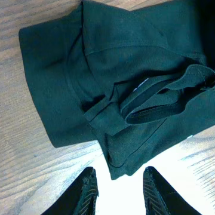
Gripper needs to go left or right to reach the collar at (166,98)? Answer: right
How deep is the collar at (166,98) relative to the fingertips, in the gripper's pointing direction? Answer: about 19 centimetres
